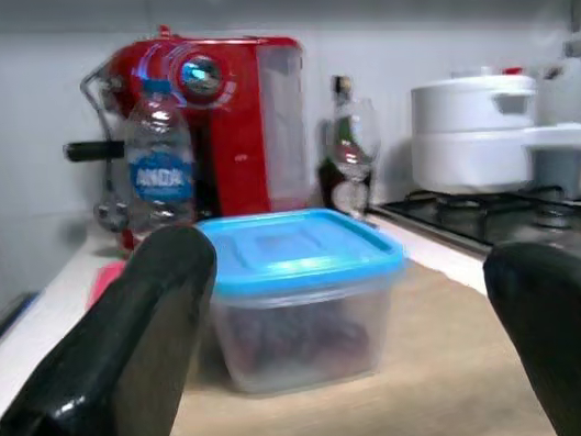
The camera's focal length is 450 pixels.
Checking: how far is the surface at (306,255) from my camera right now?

Maybe 275 millimeters.

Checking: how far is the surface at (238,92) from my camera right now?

Maybe 555 millimeters.

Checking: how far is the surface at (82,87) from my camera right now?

Maybe 627 millimeters.

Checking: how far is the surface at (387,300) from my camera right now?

Maybe 267 millimeters.

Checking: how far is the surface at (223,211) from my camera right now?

Maybe 582 millimeters.

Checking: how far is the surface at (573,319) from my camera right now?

Maybe 70 millimeters.

